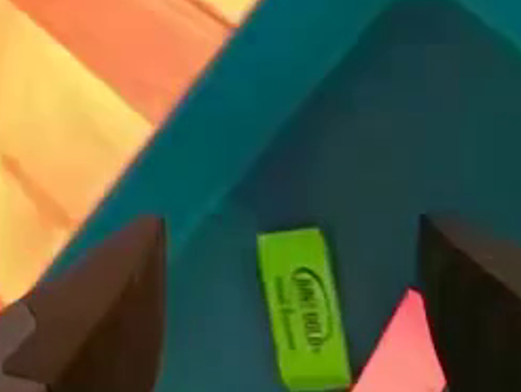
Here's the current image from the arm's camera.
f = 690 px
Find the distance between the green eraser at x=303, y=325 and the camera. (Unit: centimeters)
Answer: 20.3 cm
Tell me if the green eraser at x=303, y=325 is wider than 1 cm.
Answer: Yes
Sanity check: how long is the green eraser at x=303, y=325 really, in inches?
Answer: 1.9 in
